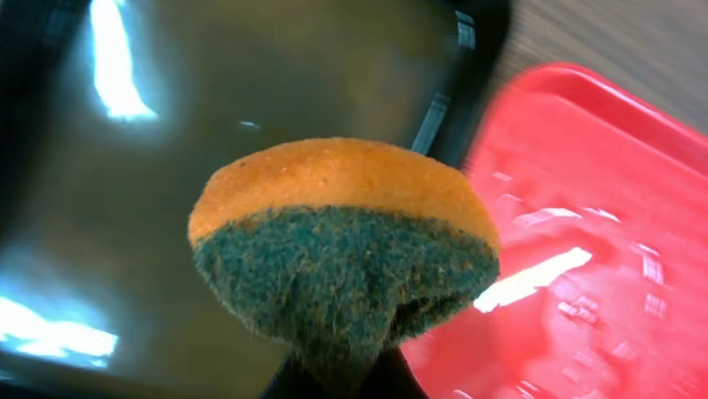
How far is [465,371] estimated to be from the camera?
0.241 metres

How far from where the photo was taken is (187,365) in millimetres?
199

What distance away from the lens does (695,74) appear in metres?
0.255

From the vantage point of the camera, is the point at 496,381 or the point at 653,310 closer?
the point at 496,381

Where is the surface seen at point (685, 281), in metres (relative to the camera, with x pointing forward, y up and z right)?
(0.273, -0.059, 0.236)

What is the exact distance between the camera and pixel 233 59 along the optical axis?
0.184 m

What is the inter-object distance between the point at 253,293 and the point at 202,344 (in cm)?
15.3

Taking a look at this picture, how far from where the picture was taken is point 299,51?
0.623 feet

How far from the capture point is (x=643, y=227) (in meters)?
0.258

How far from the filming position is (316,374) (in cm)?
6.2

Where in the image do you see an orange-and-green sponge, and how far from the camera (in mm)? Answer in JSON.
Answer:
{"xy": [341, 235], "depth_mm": 68}

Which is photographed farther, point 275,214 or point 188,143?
point 188,143

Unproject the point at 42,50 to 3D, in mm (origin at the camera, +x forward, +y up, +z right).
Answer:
(163, 65, -136)

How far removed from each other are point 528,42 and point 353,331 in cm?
22.0

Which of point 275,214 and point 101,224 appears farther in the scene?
point 101,224

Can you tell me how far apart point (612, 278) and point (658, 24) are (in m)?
0.167

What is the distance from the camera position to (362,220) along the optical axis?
0.068m

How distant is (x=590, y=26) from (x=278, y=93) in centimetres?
19.5

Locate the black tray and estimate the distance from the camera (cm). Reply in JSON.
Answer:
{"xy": [41, 218], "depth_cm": 17.4}
